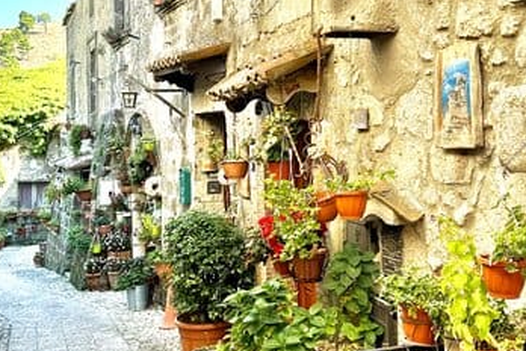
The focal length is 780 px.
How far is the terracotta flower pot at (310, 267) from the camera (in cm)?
578.1
